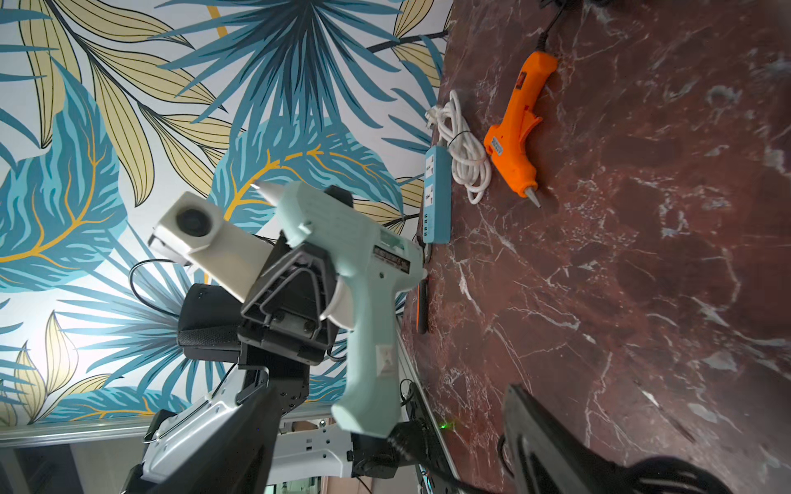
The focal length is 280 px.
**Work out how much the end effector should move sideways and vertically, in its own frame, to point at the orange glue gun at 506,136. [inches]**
Aligning the claw with the orange glue gun at 506,136 in the gripper's frame takes 5.2 in to the right and 1.9 in up.

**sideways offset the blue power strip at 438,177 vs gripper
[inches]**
Roughly 3.2 in to the right for the blue power strip at 438,177.

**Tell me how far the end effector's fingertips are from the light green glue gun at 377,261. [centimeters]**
8.5 cm from the fingertips.

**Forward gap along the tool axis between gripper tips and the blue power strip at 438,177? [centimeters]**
41.1 cm forward.

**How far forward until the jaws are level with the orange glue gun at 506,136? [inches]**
About 10.6 in, forward only.

